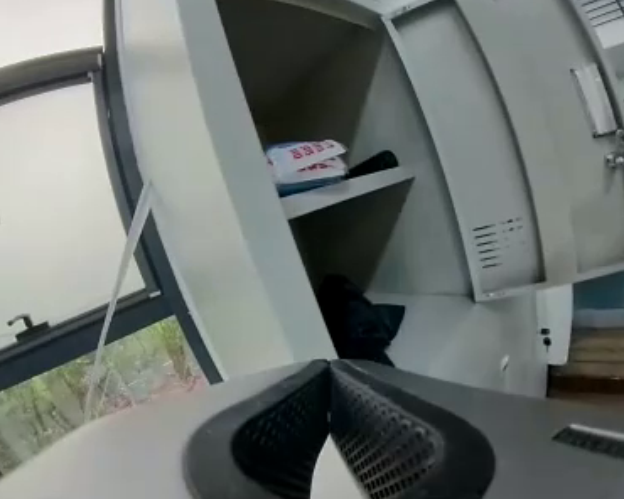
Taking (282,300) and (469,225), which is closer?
(282,300)

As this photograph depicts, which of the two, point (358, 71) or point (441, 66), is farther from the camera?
point (358, 71)

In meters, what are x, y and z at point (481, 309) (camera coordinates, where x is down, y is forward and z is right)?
(0.087, 0.315, 0.238)

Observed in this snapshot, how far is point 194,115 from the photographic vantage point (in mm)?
143

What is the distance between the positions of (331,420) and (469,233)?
1.012ft

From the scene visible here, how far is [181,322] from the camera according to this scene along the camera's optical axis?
0.694 metres

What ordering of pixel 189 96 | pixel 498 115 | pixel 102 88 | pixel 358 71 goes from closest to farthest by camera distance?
pixel 189 96 → pixel 498 115 → pixel 358 71 → pixel 102 88

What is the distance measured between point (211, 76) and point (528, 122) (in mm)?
331

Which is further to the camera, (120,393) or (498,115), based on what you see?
(120,393)

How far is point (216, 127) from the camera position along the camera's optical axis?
135 millimetres

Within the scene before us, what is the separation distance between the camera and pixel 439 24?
0.785 ft

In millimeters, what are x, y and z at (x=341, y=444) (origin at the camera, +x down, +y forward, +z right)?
(86, 96, 12)

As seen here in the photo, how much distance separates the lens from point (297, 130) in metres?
0.497

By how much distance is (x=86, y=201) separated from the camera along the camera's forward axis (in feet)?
1.956

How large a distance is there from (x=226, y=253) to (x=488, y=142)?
12.70 inches

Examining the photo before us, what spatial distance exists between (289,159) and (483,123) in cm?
25.0

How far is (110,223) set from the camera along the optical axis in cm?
63.9

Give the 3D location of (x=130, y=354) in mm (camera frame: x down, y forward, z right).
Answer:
(315, 641, -535)

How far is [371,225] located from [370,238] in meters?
0.028

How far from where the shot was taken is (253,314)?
17.6 centimetres

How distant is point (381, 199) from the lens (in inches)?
15.87

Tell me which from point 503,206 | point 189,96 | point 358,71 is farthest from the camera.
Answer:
point 358,71

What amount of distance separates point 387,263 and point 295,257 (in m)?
0.321
